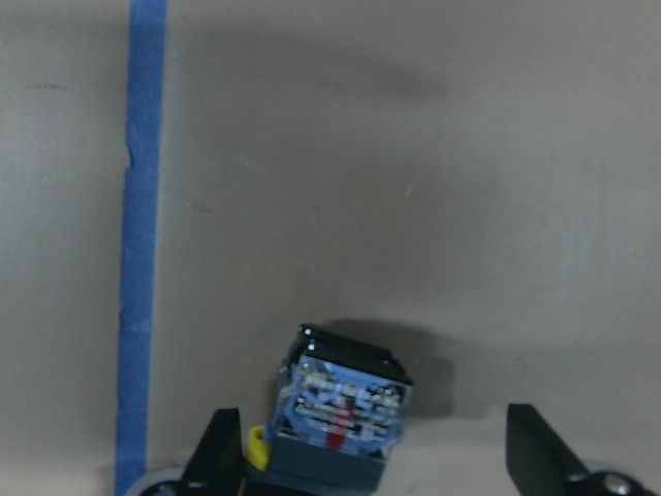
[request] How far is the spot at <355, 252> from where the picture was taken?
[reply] 158 millimetres.
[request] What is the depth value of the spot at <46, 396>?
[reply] 155 millimetres.
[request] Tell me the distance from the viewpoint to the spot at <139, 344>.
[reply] 156 millimetres.
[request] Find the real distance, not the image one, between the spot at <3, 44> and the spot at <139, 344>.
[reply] 98 millimetres.
